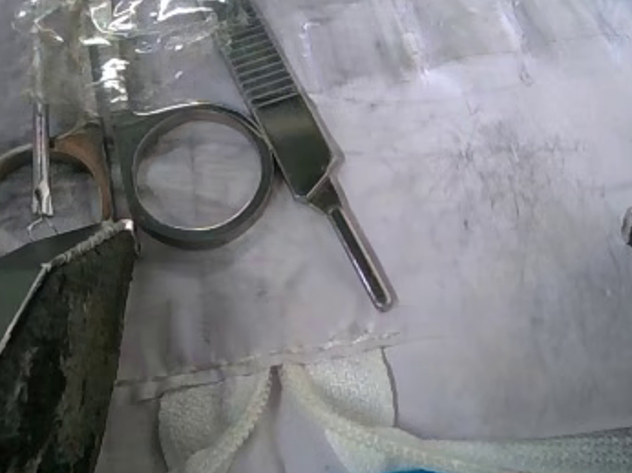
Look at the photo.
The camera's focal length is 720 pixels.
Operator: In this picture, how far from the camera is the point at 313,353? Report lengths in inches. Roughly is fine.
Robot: 4 inches
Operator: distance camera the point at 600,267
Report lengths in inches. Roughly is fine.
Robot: 4 inches
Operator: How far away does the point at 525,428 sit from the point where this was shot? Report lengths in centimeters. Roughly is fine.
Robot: 9 centimeters
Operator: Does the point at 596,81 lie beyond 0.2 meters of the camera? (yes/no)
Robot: No
